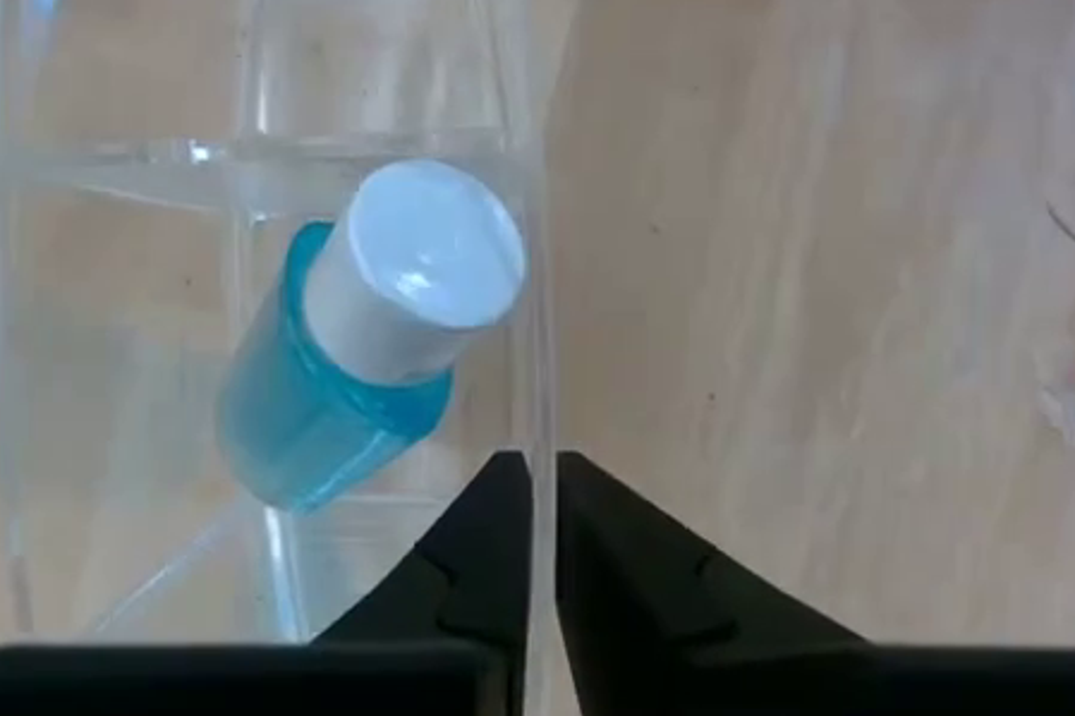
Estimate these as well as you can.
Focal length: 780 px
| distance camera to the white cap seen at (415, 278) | 3.4 in |
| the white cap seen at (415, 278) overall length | 1.1 in |
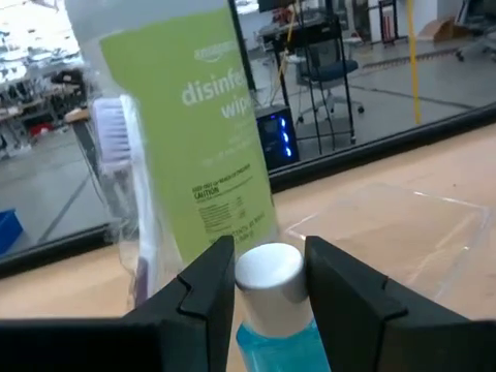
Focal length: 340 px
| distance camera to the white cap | 4.0 in |
